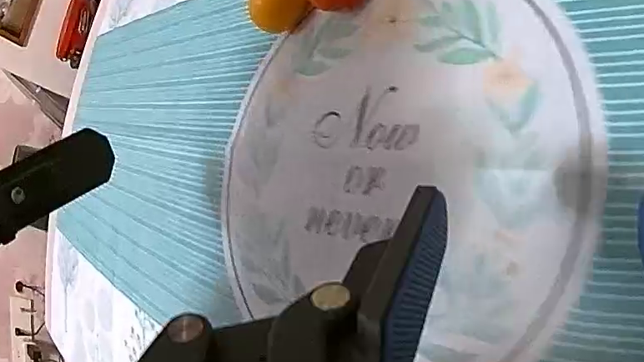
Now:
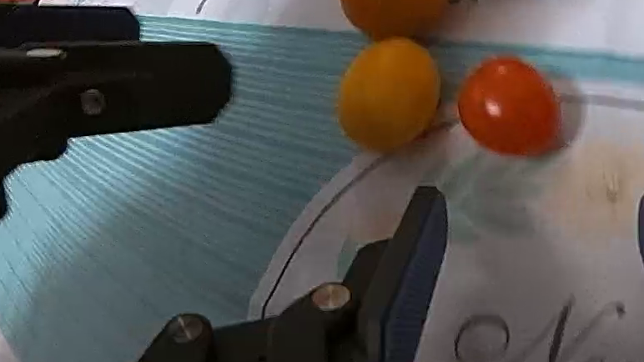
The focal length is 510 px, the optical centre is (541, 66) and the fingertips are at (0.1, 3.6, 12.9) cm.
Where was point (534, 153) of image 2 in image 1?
[352, 7]
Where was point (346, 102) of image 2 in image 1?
[252, 13]
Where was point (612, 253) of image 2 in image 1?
[392, 54]
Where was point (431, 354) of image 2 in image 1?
[302, 142]
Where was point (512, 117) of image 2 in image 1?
out of view
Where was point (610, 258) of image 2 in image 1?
[390, 57]
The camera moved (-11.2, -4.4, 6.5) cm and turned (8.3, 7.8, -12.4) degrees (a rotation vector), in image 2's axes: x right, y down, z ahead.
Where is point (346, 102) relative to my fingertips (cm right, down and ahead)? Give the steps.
In image 1: (252, 13)
Lens distortion: too large to triangulate
Depth by eye ≈ 14.6 cm
Right of the camera ≈ -5.9 cm
Down from the camera ≈ 1.1 cm
From the fingertips = (right, down, depth) − fingertips = (-5.9, 1.1, 14.6) − (0.1, 3.6, 12.9) = (-6.0, -2.5, 1.7) cm
Between the fingers? no
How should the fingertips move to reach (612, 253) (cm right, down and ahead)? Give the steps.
In image 1: (392, 54)
Lens distortion: small
With the camera's turn undone = (392, 54) rotated by (-8.3, -7.8, 12.4) degrees = (311, 88)
Shift in x = 311 − 612 = -301 px
Pixels from centre = 311 − 541 = -230 px
Depth = (focal length × move right − pixels from centre × move ahead) / shift = (510 × (-11.2) − (-230) × 6.5) / (-301) = (-5712 − (-1495)) / (-301) = -4217 / (-301) = 14.0 cm
Right of the camera ≈ 2.1 cm
Down from the camera ≈ 5.4 cm
From the fingertips = (right, down, depth) − fingertips = (2.1, 5.4, 14.0) − (0.1, 3.6, 12.9) = (2.0, 1.8, 1.1) cm
Between the fingers? no
